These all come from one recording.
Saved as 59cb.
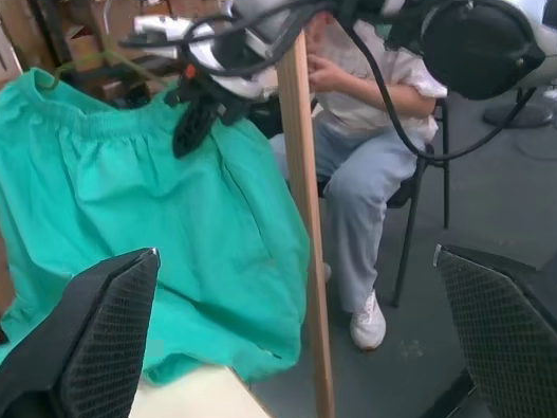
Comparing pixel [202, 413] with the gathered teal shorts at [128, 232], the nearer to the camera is pixel [202, 413].
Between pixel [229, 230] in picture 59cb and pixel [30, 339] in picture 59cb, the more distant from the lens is pixel [229, 230] in picture 59cb.
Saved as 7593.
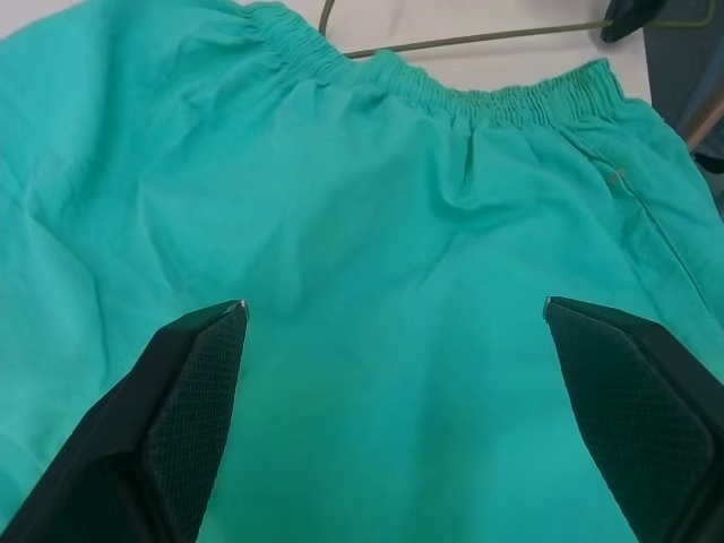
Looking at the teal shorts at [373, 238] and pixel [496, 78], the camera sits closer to the teal shorts at [373, 238].
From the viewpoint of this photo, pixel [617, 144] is 9in away.
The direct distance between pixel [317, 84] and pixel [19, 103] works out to 6in.
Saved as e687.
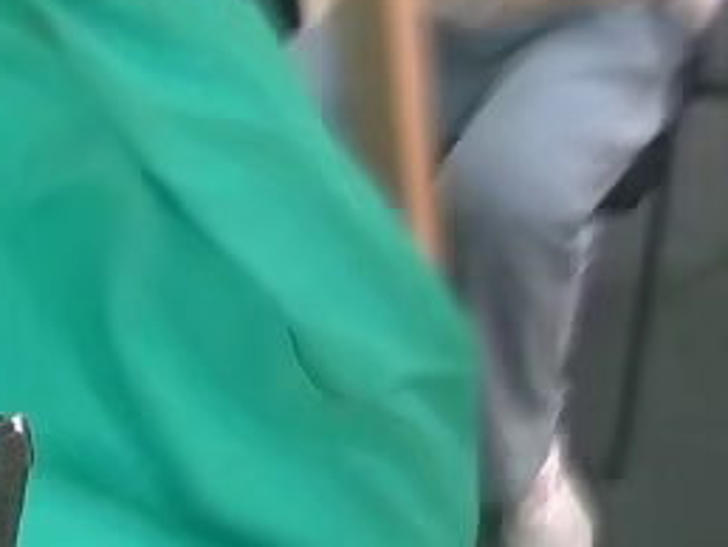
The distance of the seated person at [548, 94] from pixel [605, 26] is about 4in.
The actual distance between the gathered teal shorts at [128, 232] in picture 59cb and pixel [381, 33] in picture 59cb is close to 11in.
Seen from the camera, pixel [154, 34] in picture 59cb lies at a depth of 13in.
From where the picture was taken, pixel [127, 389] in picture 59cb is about 3in away.
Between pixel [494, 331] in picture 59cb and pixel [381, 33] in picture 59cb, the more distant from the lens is pixel [381, 33] in picture 59cb.
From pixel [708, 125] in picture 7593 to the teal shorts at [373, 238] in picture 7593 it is 33in.
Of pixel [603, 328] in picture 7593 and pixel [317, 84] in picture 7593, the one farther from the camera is pixel [317, 84] in picture 7593.
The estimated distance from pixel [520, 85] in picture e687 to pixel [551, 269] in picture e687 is 7in.
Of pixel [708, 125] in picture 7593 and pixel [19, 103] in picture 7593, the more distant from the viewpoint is pixel [708, 125] in picture 7593.
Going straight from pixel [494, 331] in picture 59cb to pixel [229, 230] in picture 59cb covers 13in.
